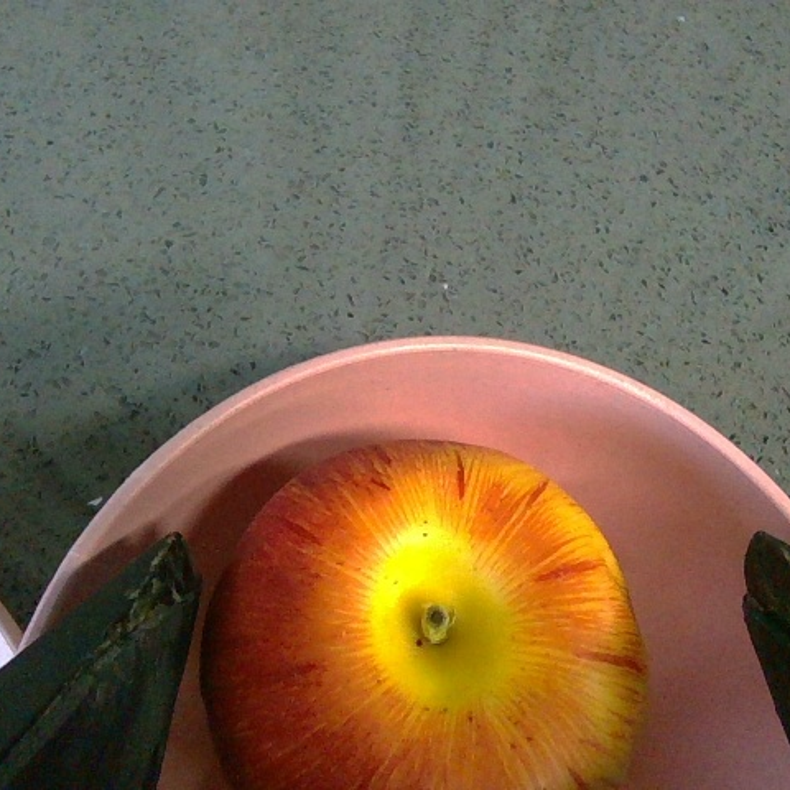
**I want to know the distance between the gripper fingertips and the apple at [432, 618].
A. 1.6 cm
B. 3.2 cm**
A

